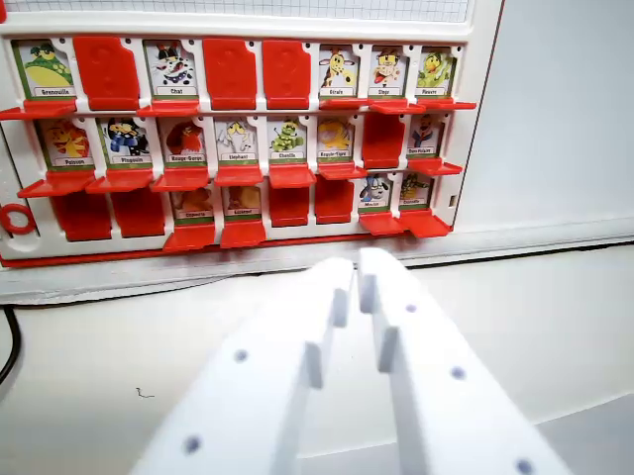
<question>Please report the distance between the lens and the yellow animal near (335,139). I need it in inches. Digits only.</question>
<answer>9.1</answer>
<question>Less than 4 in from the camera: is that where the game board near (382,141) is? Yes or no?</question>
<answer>no</answer>
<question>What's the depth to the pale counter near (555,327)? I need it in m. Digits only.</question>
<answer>0.284</answer>
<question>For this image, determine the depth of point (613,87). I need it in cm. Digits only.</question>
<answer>25.9</answer>
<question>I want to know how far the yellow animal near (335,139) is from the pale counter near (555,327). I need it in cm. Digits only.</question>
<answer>23.8</answer>
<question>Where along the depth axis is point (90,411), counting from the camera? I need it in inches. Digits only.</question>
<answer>8.5</answer>
